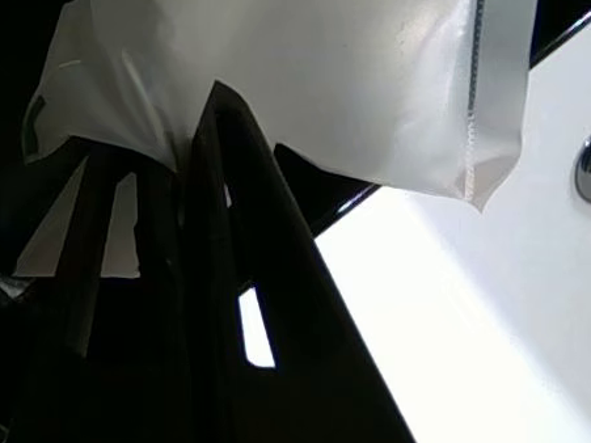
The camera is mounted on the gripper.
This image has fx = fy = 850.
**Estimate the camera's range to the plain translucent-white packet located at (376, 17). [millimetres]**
136 mm

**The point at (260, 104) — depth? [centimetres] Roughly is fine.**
14 cm

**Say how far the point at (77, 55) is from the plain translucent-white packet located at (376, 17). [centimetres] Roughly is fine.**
5 cm

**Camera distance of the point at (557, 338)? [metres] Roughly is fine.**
0.54 m

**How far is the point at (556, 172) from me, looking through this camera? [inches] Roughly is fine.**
19 in

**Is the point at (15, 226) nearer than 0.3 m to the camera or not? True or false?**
true

